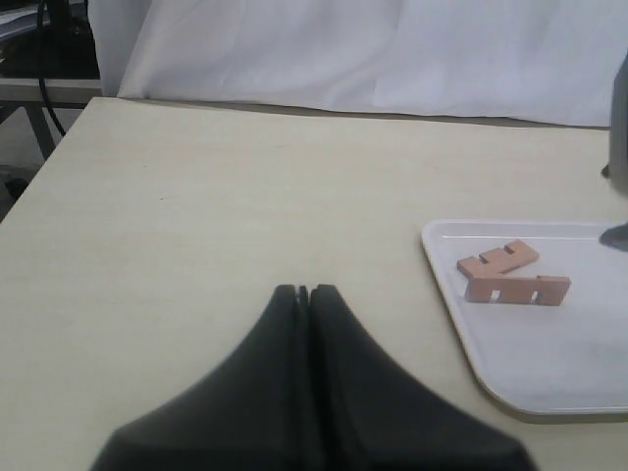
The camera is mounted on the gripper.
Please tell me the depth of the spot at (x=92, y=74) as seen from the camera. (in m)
Its depth is about 0.723 meters.
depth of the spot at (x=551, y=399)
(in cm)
Looks like 30.0 centimeters.
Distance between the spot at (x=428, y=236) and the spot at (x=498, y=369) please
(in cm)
They're about 14.0 centimeters apart.
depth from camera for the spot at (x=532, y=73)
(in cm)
63.4 centimeters or so.
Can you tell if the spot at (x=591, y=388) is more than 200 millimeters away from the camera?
Yes
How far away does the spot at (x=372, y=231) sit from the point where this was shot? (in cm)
The camera is 45.1 centimeters from the spot at (x=372, y=231).
